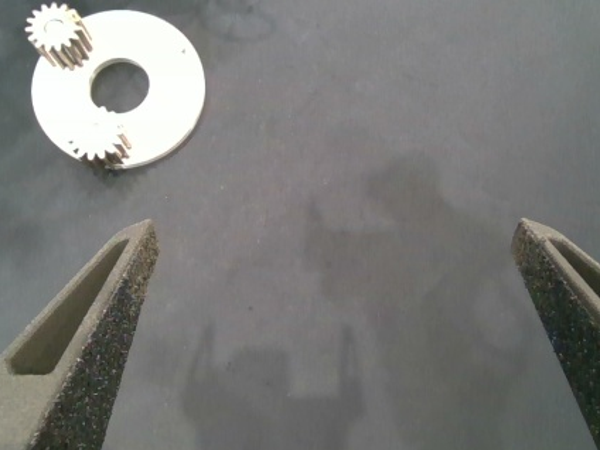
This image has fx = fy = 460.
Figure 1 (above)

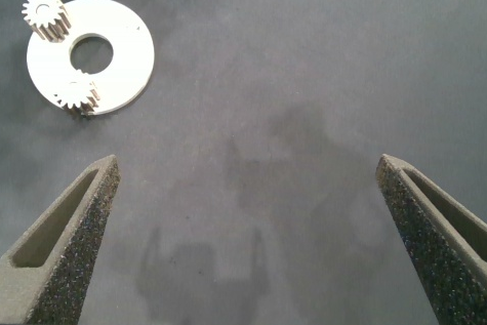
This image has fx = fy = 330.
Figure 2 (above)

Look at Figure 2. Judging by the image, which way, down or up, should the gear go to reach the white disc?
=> Up
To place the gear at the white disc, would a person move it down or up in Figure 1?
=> Up
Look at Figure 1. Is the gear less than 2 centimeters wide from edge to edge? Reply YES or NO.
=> NO
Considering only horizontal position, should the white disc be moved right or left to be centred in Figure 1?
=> Right
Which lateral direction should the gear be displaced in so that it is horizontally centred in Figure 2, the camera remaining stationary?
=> Right
